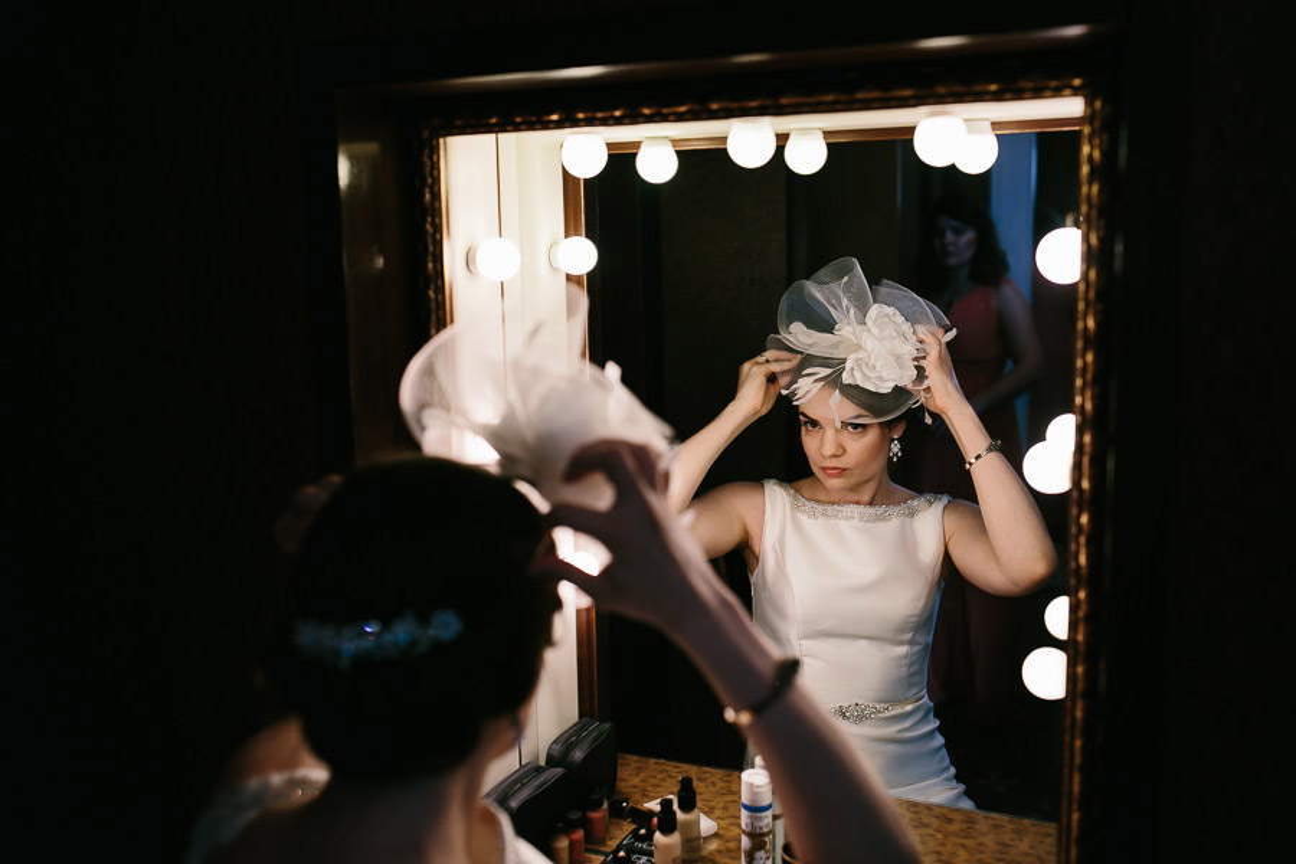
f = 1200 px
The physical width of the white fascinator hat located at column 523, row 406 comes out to 0.24 m.
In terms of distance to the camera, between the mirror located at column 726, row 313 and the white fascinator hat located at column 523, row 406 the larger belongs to the mirror.
